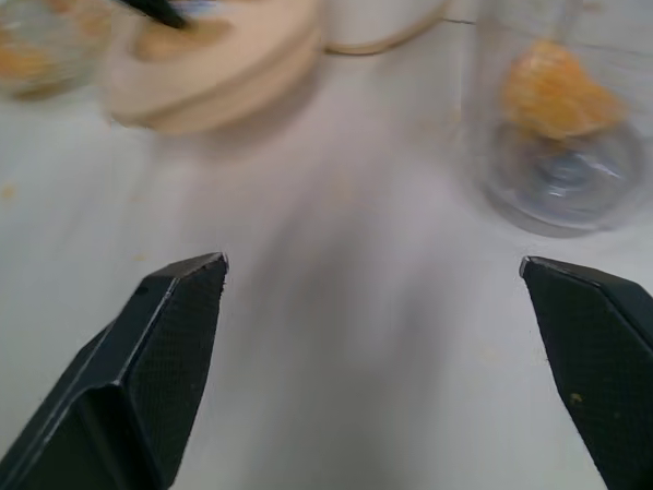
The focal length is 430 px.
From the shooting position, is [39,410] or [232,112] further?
[232,112]

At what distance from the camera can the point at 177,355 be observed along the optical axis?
72 millimetres

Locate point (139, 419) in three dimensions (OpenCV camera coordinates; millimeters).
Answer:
(-26, 25, 60)

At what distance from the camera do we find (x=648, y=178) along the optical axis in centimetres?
23.2

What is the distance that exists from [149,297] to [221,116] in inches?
7.73

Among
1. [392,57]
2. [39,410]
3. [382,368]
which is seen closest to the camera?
[39,410]

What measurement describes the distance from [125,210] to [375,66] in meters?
0.192

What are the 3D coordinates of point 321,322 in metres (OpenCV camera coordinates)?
(-0.002, 0.037, 0.209)

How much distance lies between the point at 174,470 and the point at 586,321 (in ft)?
0.247

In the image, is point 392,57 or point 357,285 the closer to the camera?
point 357,285

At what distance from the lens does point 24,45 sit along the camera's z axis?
31.6cm

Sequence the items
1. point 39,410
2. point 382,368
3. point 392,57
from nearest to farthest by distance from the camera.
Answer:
1. point 39,410
2. point 382,368
3. point 392,57

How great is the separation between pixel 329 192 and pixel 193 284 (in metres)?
0.172

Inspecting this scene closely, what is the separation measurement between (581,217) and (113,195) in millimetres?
264

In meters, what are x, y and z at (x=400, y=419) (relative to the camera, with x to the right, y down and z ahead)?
(0.031, 0.074, 0.184)

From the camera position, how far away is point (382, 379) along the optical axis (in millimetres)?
193

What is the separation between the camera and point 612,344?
2.76 inches

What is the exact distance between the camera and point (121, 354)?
6.0cm

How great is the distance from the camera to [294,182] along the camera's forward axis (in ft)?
0.825

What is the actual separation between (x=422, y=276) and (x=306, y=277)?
0.191 feet

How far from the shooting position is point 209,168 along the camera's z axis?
0.259 metres

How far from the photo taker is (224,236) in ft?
0.775
